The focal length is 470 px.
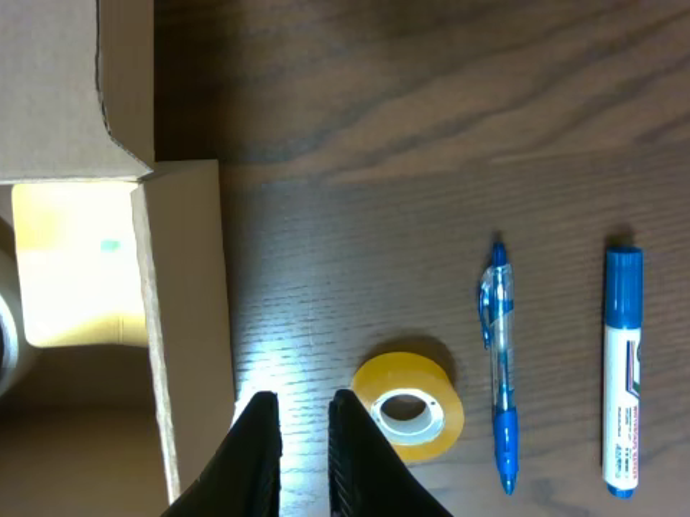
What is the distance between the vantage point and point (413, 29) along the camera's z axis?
8.06 inches

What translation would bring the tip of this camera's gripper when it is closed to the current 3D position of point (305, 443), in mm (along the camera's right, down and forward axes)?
(-14, 69, 165)

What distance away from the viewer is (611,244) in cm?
23.8

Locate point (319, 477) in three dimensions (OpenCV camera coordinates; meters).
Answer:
(-0.015, 0.125, 0.266)

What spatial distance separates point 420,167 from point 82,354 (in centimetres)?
19.7

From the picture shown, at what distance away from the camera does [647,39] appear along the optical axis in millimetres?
213

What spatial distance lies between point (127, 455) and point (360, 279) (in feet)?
0.450

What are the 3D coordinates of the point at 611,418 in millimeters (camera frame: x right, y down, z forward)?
(136, 83, 252)

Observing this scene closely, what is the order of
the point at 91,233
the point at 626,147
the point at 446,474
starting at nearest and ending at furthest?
the point at 91,233 < the point at 626,147 < the point at 446,474

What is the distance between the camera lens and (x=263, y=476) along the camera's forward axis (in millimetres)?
66

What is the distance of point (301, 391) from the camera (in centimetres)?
25.0

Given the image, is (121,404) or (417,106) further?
(121,404)

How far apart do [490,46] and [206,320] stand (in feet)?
0.554

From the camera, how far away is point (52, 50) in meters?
0.114

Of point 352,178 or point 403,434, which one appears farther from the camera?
point 403,434

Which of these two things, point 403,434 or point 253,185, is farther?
point 403,434

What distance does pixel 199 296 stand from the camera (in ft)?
0.558

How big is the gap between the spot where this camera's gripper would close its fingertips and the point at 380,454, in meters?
0.031

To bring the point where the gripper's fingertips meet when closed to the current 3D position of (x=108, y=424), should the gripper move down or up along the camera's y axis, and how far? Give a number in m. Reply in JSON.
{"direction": "down", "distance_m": 0.052}

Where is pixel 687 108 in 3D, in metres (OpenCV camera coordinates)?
(0.153, -0.068, 0.222)

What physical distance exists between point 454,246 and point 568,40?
102 mm

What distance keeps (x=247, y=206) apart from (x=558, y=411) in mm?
199

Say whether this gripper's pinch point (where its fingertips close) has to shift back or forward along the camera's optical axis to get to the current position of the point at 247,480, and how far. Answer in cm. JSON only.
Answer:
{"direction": "back", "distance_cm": 3.5}

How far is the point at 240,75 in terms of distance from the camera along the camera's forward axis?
0.671 ft

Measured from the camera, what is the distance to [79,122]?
4.55 inches

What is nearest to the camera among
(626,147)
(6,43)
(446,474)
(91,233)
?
(6,43)

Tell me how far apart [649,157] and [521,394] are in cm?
13.2
